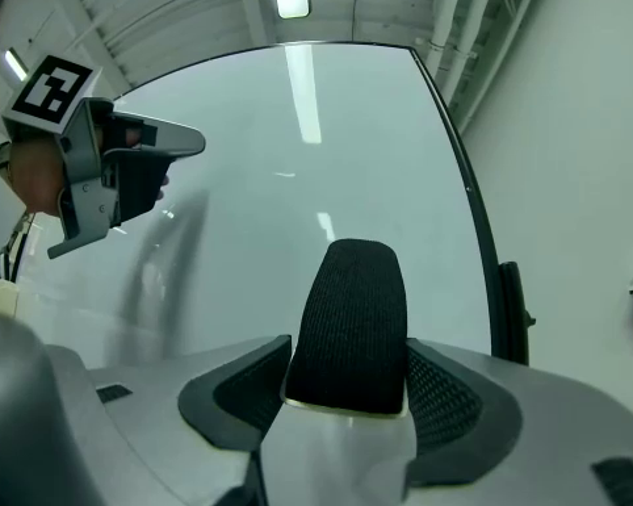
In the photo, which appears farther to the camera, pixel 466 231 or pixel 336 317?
pixel 466 231

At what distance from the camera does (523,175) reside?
2.351ft

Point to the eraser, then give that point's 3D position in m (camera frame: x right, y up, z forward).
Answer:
(351, 321), at (0.019, -0.039, 0.109)

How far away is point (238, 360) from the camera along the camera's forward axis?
8.0cm

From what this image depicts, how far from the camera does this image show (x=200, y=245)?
0.633 feet

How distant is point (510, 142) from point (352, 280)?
59.18 inches

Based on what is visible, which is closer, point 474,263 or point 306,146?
point 474,263

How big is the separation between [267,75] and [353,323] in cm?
47.7

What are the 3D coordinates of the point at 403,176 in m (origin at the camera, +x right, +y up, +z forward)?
(0.100, 0.089, 0.206)

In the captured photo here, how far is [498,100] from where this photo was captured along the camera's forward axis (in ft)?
2.56

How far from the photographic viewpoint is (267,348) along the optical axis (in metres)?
0.10

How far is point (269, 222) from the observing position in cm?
19.8

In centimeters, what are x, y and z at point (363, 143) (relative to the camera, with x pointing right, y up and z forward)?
(5.7, 14.2, 23.0)

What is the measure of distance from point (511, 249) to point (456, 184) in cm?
119.0

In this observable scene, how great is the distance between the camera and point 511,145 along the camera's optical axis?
0.77 metres

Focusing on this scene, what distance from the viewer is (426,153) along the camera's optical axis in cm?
21.3

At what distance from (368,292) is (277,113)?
302 millimetres

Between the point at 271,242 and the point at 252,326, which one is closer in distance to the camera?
the point at 252,326
